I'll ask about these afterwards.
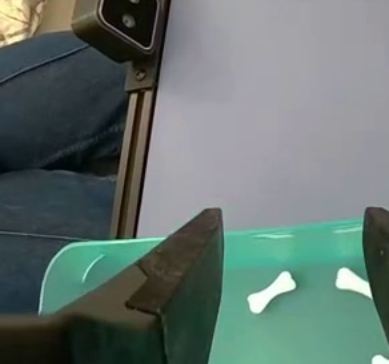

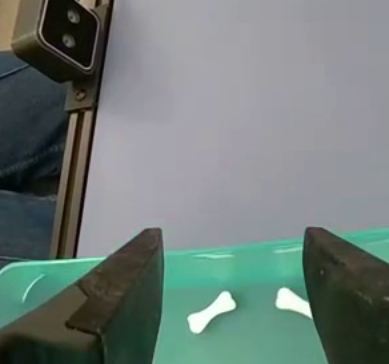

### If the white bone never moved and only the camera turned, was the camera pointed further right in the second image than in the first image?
yes

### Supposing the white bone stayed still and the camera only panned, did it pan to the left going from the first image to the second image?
no

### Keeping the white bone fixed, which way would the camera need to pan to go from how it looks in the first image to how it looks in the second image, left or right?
right

